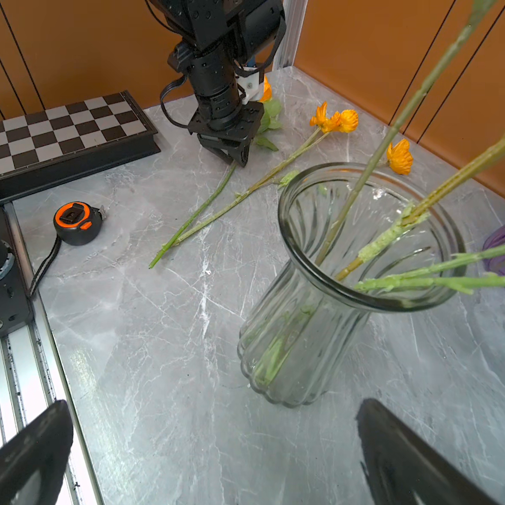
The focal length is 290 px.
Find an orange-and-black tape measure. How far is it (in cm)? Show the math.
Pixel: (77, 220)
Edges: (69, 243), (84, 202)
Size in the image = sqrt((84 - 69)^2 + (243 - 202)^2) = 44 px
Physical size ≈ 5.7 cm
Distance = focal length * physical size / size in the image = 290 * 5.7 / 44 = 37.6 cm
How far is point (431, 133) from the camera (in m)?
0.589
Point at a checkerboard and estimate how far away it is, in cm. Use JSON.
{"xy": [22, 141], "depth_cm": 47.8}
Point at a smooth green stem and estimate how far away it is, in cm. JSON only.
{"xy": [214, 195], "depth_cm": 47.0}
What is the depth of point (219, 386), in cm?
31.0
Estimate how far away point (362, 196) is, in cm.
18.9
